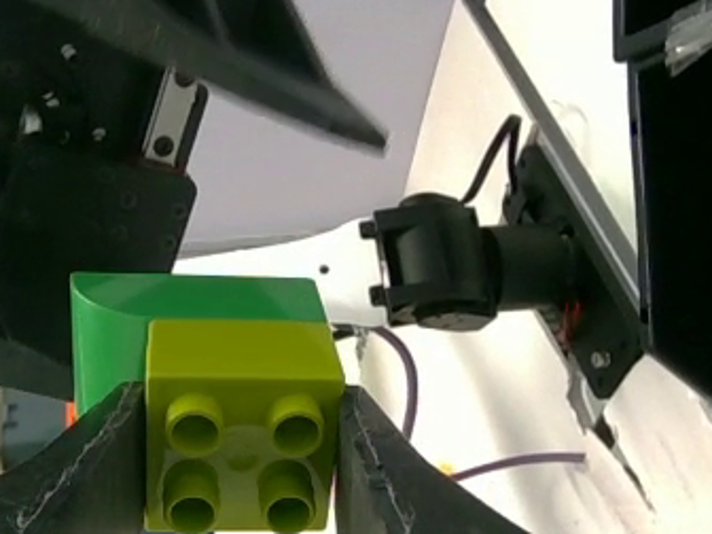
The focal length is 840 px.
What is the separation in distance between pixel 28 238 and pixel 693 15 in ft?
0.902

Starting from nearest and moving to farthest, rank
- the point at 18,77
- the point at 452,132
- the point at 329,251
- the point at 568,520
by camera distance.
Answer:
the point at 18,77 → the point at 329,251 → the point at 568,520 → the point at 452,132

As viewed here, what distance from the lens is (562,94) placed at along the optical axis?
62.8cm

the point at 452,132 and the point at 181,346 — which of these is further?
the point at 452,132

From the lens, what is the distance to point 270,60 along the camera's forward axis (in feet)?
0.597

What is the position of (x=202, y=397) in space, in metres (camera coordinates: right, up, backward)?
(-0.024, -0.020, -0.127)

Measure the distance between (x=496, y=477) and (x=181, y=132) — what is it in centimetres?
63.7

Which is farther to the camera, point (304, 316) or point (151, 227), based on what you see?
point (151, 227)

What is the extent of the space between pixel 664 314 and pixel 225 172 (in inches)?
21.68

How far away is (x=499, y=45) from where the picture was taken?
2.349 feet

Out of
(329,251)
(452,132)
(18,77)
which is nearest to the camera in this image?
(18,77)

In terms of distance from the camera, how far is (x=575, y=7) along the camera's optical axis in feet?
1.982

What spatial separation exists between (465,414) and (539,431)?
0.162 meters

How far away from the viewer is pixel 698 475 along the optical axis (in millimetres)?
496

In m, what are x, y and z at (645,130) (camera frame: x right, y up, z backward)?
(0.133, 0.063, -0.400)

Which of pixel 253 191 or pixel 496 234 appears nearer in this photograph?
pixel 496 234

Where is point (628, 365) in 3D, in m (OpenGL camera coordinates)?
(0.172, -0.063, -0.548)

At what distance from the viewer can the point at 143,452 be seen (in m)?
0.130

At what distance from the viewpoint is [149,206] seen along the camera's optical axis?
0.221 metres

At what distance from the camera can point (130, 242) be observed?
0.731 feet

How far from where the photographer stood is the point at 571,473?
652 mm

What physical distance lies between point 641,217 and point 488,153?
0.292m

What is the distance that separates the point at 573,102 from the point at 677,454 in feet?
0.832
